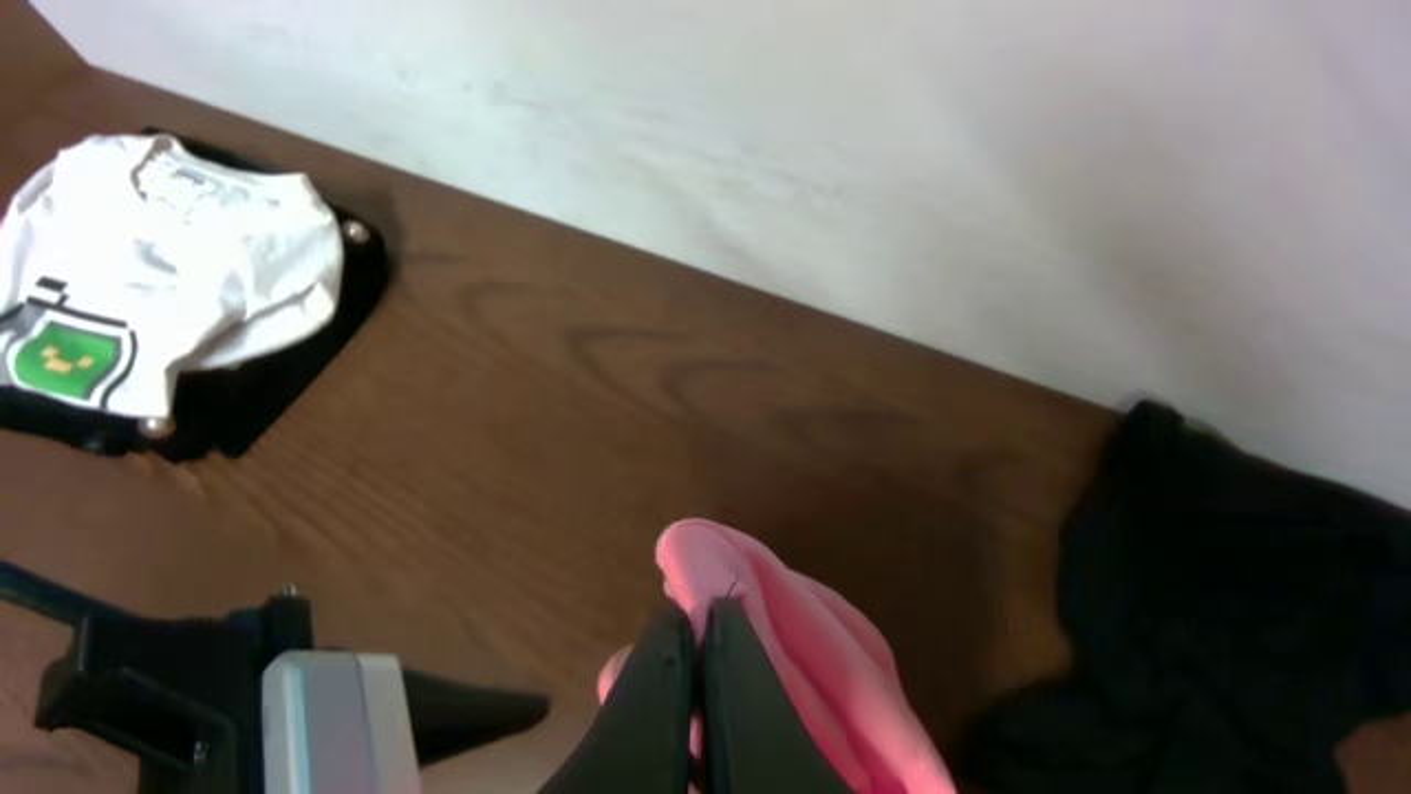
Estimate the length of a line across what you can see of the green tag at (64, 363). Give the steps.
Physical span ≈ 5.1 cm
Endpoints: (57, 393), (74, 329)
Span in pixels = √((74 - 57)² + (393 - 329)²) = 66 px
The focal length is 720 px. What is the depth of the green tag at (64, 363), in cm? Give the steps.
Depth = focal length · physical span / span in pixels = 720 · 5.1 / 66 = 55.6 cm
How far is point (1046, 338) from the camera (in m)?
0.516
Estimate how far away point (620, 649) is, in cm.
49.7
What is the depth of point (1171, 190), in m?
0.375
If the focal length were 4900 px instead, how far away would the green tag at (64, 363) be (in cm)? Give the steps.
Depth = focal length · physical span / span in pixels = 4900 · 5.1 / 66 = 378.6 cm
